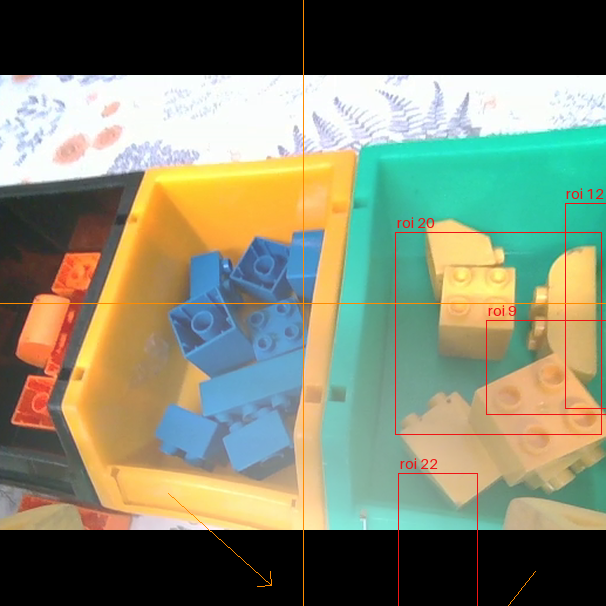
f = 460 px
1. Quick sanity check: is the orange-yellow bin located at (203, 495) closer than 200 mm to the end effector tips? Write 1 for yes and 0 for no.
1
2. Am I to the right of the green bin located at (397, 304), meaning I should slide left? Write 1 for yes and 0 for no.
0
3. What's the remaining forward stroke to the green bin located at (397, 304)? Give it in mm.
175
